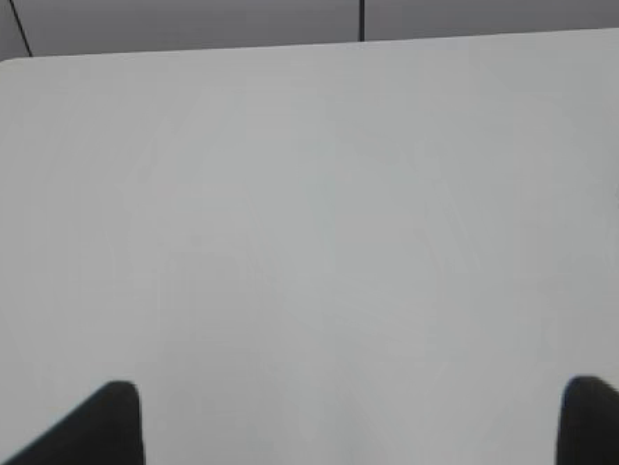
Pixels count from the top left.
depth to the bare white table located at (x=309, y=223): 50 cm.
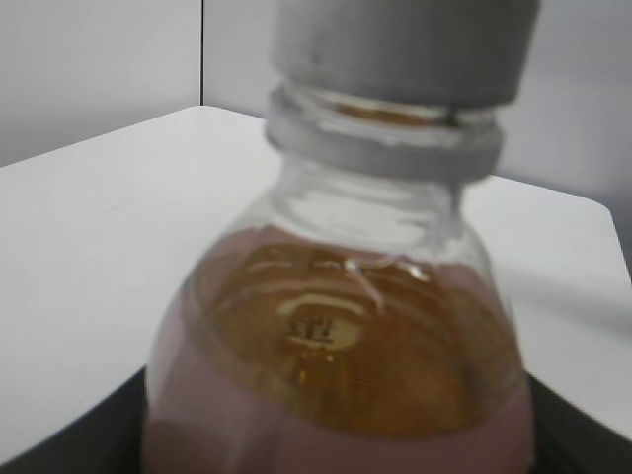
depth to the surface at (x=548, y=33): 46 cm.
